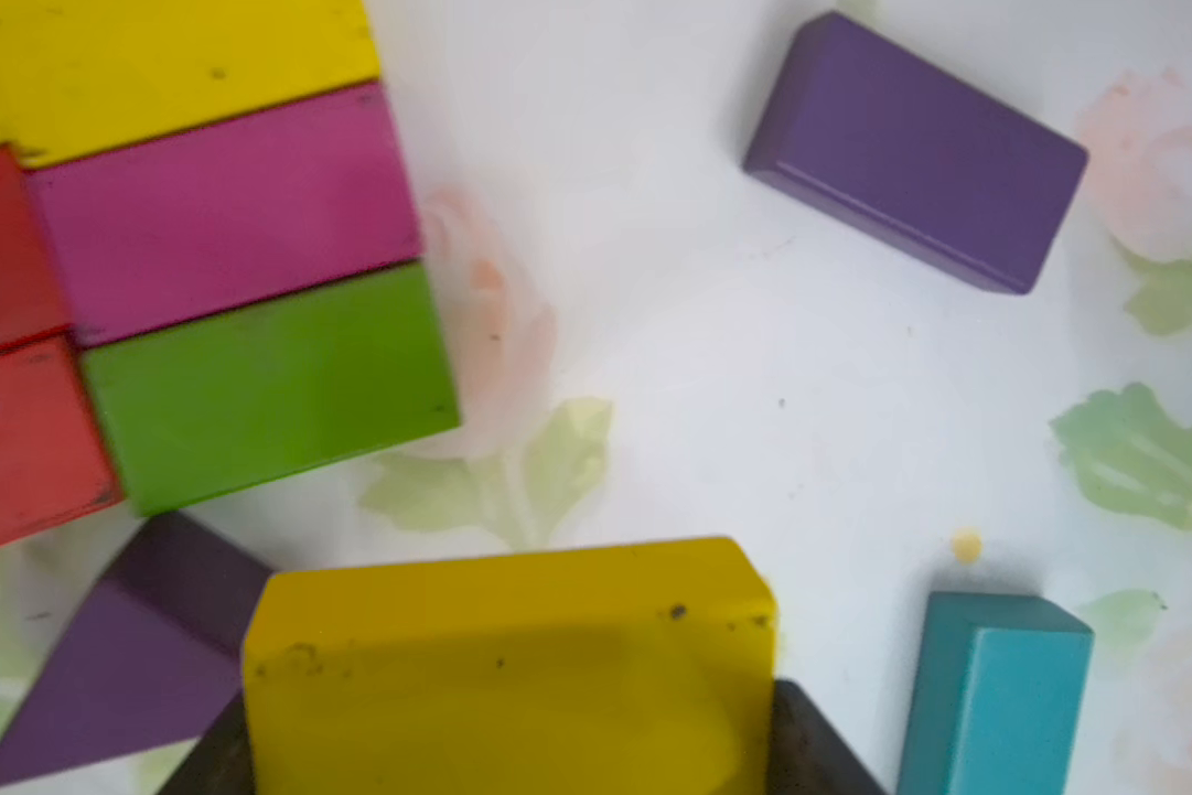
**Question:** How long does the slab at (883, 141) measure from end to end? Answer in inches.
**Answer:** 2.5 inches

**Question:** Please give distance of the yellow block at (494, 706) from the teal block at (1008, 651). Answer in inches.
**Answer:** 5.1 inches

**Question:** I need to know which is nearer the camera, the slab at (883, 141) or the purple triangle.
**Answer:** the purple triangle

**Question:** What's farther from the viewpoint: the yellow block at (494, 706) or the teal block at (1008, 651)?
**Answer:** the teal block

